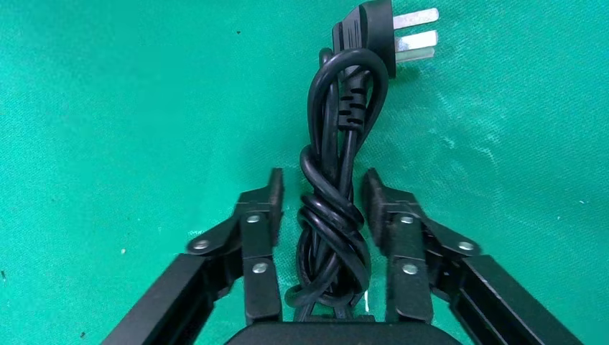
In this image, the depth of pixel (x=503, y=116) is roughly 0.180 m.
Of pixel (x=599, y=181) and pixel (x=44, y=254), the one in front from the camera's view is pixel (x=599, y=181).
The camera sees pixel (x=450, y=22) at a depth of 0.179 m.
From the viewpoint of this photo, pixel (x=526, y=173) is 0.182 m away.
